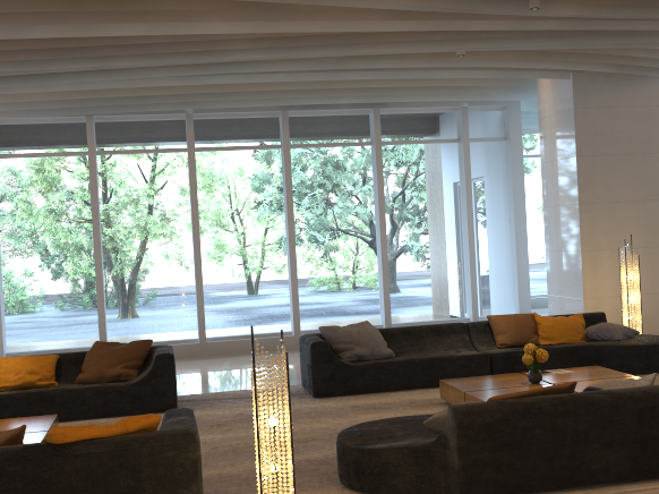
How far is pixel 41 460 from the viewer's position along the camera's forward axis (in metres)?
5.46

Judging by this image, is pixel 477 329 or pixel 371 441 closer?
pixel 371 441

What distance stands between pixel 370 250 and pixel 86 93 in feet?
15.3

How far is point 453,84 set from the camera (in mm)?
14183

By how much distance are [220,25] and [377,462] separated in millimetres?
4635

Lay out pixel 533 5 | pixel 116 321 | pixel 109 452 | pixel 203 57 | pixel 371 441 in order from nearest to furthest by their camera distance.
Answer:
1. pixel 109 452
2. pixel 371 441
3. pixel 533 5
4. pixel 203 57
5. pixel 116 321

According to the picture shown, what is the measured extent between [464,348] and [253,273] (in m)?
4.90

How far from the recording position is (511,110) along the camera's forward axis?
15385 mm

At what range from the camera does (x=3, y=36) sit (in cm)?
896

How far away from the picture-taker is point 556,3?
887cm

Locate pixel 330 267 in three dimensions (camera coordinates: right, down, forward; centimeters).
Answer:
(1, 32, 1514)

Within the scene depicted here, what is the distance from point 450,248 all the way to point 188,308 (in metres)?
4.06

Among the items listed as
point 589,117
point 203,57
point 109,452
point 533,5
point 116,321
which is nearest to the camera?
point 109,452

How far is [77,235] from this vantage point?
14.5 m

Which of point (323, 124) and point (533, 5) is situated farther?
point (323, 124)

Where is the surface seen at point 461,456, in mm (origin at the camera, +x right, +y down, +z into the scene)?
(772, 1222, 5831)

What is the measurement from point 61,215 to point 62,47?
15.3 feet

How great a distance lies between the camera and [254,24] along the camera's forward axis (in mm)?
9148

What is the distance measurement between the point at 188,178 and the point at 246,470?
8.24 metres

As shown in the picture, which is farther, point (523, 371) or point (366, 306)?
point (366, 306)

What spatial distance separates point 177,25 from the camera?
907cm

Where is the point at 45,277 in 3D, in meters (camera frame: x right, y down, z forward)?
(-4.00, 0.43, 14.47)

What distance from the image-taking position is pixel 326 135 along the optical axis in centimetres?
1513
